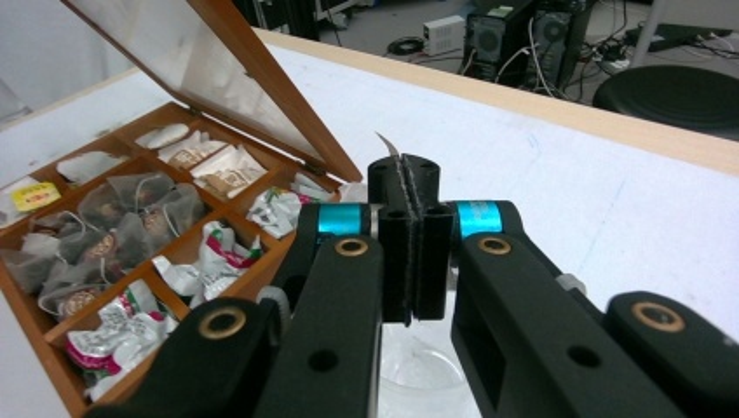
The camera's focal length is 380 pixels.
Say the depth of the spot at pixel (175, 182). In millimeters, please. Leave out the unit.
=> 301
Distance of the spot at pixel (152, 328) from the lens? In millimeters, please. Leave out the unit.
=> 214
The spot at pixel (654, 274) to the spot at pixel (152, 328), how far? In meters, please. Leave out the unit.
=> 0.317
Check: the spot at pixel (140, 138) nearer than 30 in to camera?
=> Yes.
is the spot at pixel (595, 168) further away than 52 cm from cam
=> No.
